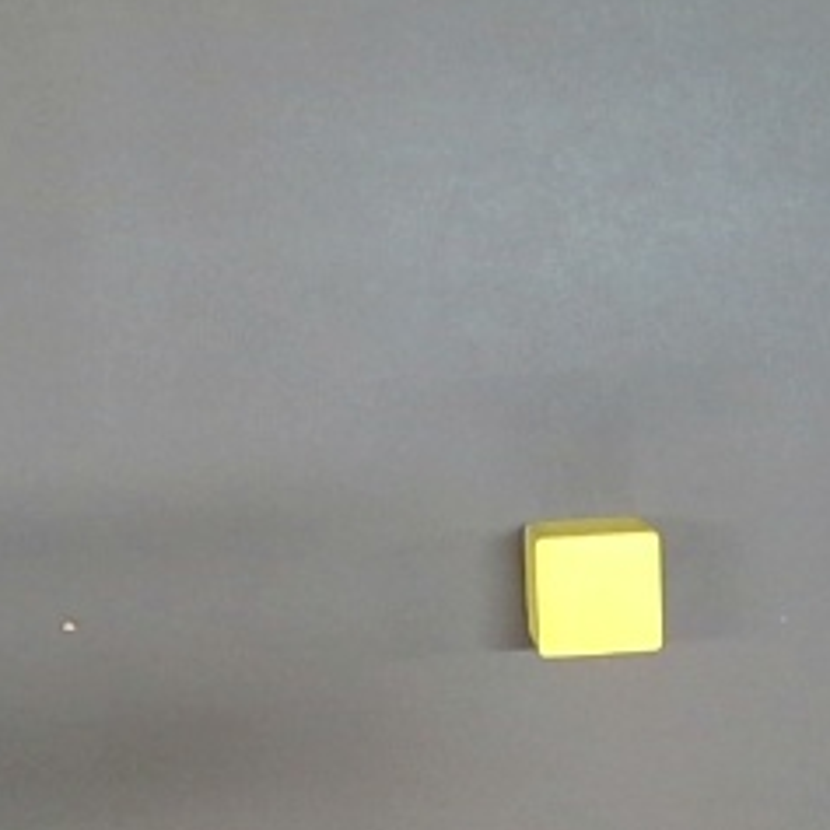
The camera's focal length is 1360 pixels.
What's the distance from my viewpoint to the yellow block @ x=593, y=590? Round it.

The camera is 54 centimetres from the yellow block @ x=593, y=590.

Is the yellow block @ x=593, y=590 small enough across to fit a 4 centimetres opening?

no

